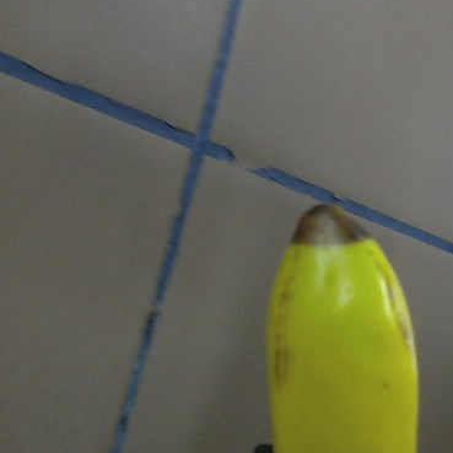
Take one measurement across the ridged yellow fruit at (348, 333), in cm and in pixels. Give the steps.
Physical size ~ 3.9 cm
Edges: (267, 333), (411, 333)
Size in pixels = 411 - 267 = 144 px
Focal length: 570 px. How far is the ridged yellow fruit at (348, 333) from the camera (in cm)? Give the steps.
Depth = focal length * physical size / size in pixels = 570 * 3.9 / 144 = 15.4 cm
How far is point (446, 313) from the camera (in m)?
0.547
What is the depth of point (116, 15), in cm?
33.8
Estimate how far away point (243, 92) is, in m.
0.396
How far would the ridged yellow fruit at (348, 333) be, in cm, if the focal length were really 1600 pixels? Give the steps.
Depth = focal length * physical size / size in pixels = 1600 * 3.9 / 144 = 43.3 cm
